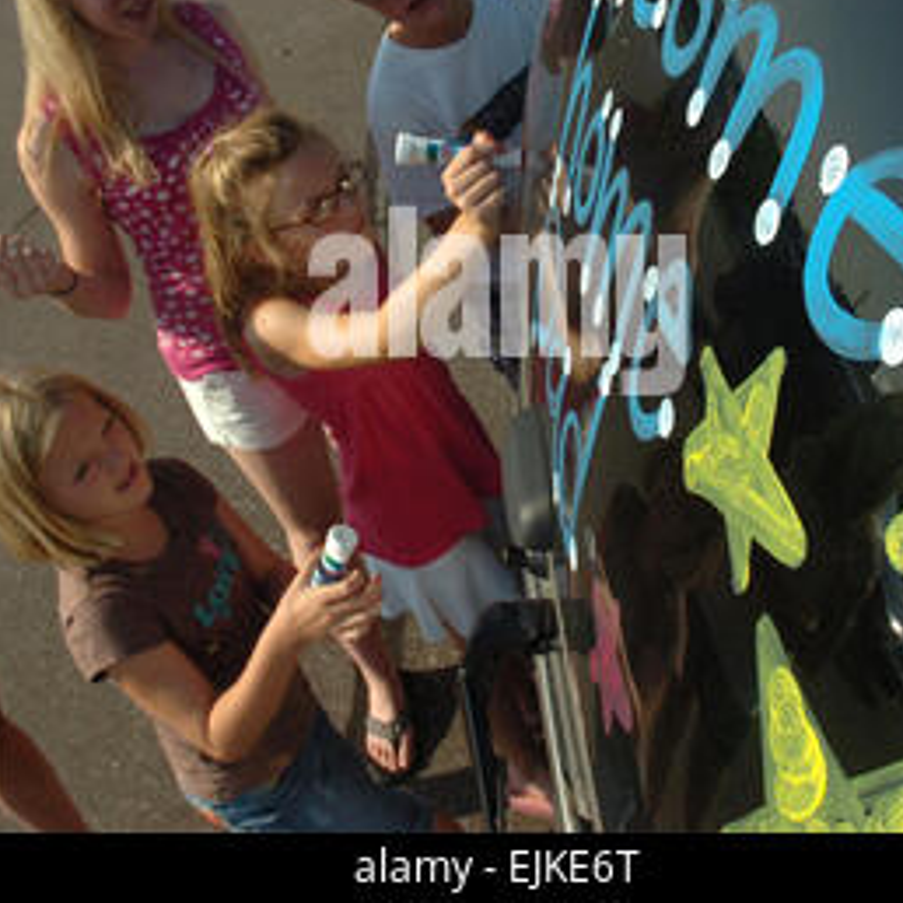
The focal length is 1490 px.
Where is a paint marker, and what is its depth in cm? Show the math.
Position in the image: (442, 152)
Endpoints: (393, 148), (519, 159)
Apparent size = √((519 − 393)² + (159 − 148)²) = 126 px
Real size ≈ 15.5 cm
Distance from the camera = focal length × real size ÷ apparent size = 1490 × 15.5 ÷ 126 = 183.3 cm
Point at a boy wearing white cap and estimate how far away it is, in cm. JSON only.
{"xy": [428, 33], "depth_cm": 216.5}
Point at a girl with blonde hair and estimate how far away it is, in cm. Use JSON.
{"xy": [131, 187], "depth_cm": 212.9}
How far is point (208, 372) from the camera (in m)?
2.207
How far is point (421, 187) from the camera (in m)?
2.208
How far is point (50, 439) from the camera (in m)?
1.794
